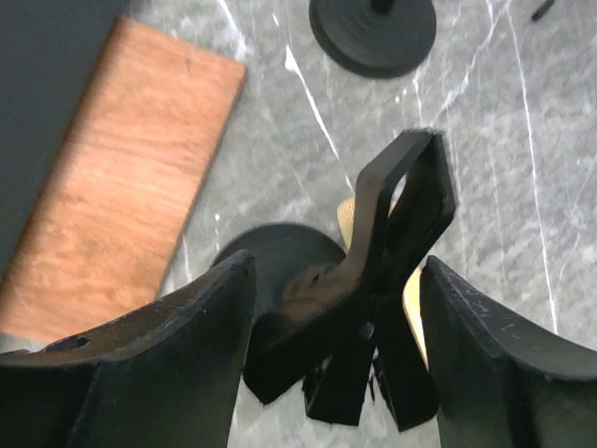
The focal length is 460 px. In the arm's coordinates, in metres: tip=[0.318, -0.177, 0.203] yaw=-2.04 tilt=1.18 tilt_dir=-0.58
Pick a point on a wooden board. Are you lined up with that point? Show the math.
Wooden board: at (93, 257)
Where the gripper would land if lowered vertically: (338, 261)
Gap right in the image ≈ -0.119 m
Gap up in the image ≈ 0.022 m
Image right, in the arm's axes = (cos(yaw), sin(yaw)) = (cos(-2.04), sin(-2.04)) = (-0.452, -0.892)
Image up, in the arm's axes = (-sin(yaw), cos(yaw)) = (0.892, -0.452)
Move = gap right * image right + gap up * image up = -0.119 * (-0.452, -0.892) + 0.022 * (0.892, -0.452) = (0.073, 0.096) m
Goal = tip + move = (0.318, -0.177) + (0.073, 0.096) = (0.391, -0.081) m
Distance to move = sqrt(0.073^2 + 0.096^2) = 0.121 m
Lined up (within 0.02 m)? 0.121 >= 0.02, so no
